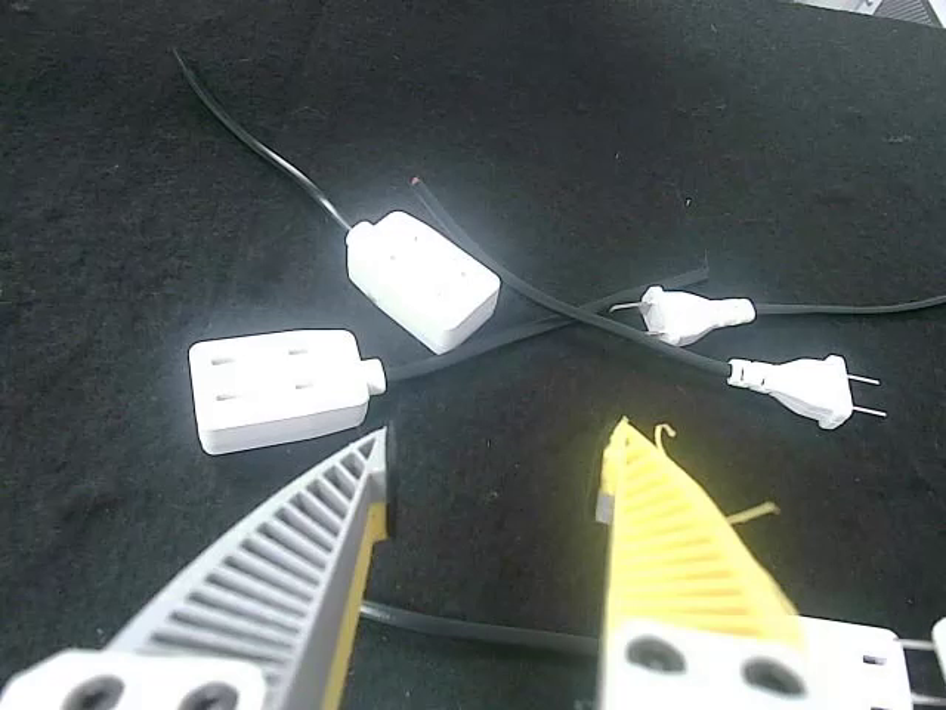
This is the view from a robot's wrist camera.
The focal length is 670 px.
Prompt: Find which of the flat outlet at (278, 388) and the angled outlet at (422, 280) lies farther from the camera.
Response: angled outlet

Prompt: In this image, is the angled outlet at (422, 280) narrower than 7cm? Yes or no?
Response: yes

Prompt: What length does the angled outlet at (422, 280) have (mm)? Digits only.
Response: 56

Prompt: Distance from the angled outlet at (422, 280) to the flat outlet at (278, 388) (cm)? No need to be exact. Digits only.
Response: 6

